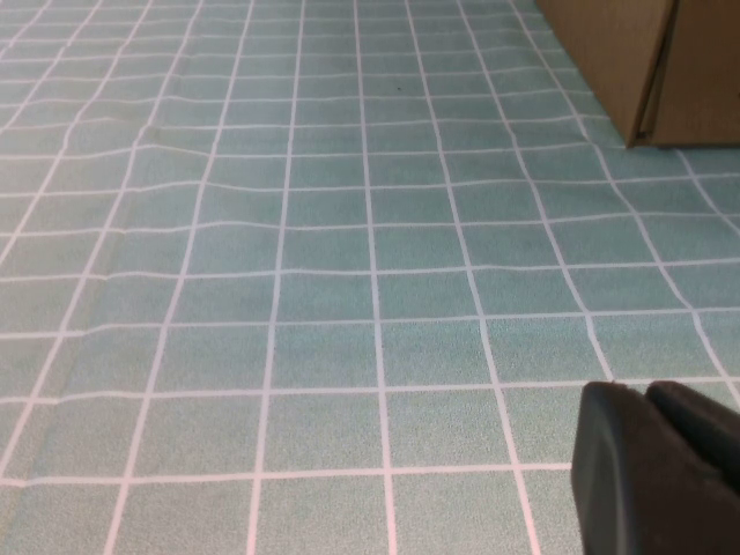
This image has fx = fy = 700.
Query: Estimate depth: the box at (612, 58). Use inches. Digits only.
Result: 17.4
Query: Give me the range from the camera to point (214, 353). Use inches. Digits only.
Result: 11.6
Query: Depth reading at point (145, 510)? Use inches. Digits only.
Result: 9.4
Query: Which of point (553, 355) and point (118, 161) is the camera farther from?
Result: point (118, 161)
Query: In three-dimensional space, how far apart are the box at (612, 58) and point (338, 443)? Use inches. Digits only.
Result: 12.5
